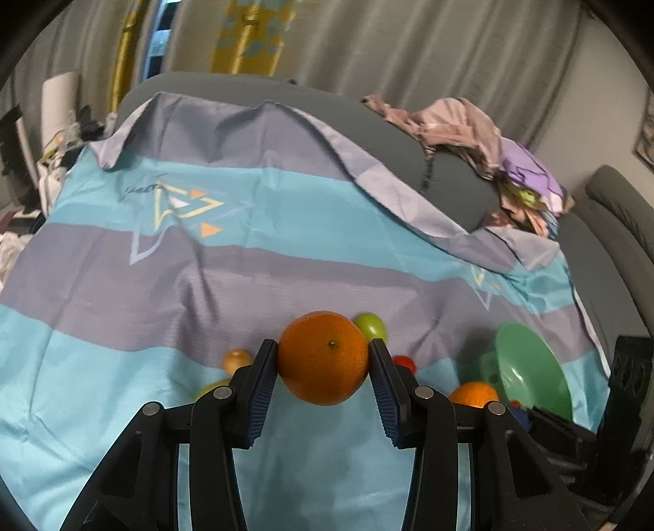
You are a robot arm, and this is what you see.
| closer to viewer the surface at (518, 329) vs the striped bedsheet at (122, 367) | The striped bedsheet at (122, 367) |
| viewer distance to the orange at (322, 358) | 9.9 cm |
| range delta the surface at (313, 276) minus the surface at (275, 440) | 10.8 cm |
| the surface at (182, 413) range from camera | 6.6 cm |
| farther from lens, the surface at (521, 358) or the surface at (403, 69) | The surface at (403, 69) |
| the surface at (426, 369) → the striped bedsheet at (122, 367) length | 31.8 cm |
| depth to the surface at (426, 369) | 26.0 cm |
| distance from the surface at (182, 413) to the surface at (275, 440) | 14.6 cm |
